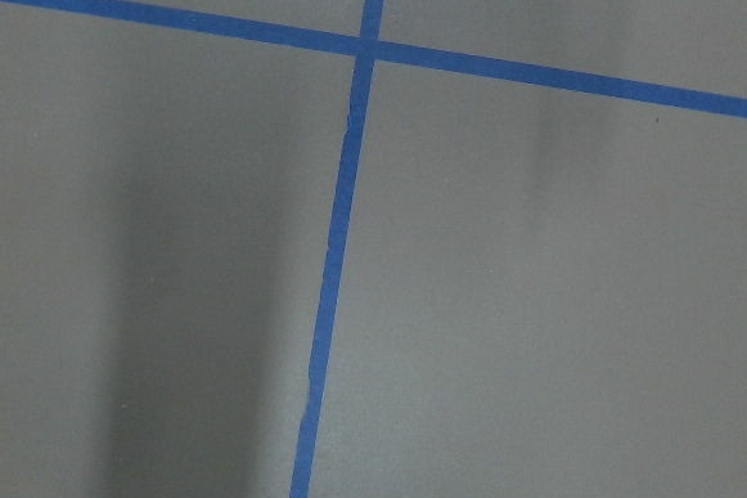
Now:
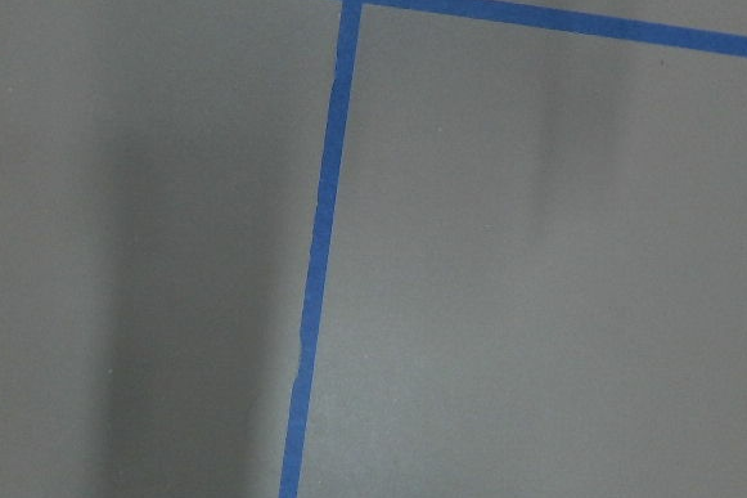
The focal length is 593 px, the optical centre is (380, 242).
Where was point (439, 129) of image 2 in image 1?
[445, 179]
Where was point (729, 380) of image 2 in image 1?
[720, 423]
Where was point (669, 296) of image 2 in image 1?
[663, 342]
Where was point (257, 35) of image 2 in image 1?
[274, 87]
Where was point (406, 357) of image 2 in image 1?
[410, 396]
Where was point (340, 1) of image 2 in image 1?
[353, 57]
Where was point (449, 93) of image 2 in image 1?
[455, 145]
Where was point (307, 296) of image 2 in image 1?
[316, 336]
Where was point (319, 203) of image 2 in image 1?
[329, 248]
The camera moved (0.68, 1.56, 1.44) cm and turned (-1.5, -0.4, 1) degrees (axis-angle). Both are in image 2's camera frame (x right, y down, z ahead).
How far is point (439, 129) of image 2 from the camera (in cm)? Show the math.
Same point in image 1: (445, 179)
Lens distortion: small
Corrected for the turn = (445, 179) rotated by (1.5, 0.4, -1) degrees = (448, 162)
Disparity in y = 162 - 129 = 33 px
Pixels from centre = 162 - 242 = -80 px
Depth = (focal length * move down - pixels from centre * move ahead) / disparity = (593 * 1.56 - (-80) * 1.44) / 33 = (925.08 - (-115.2)) / 33 = 1040.28 / 33 = 31.5 cm
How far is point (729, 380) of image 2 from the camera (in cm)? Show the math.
Same point in image 1: (720, 423)
Lens distortion: small
Corrected for the turn = (720, 423) rotated by (1.5, 0.4, -1) degrees = (726, 401)
Disparity in y = 401 - 380 = 21 px
Pixels from centre = 401 - 242 = 159 px
Depth = (focal length * move down - pixels from centre * move ahead) / disparity = (593 * 1.56 - 159 * 1.44) / 21 = (925.08 - 228.96) / 21 = 696.12 / 21 = 33.1 cm
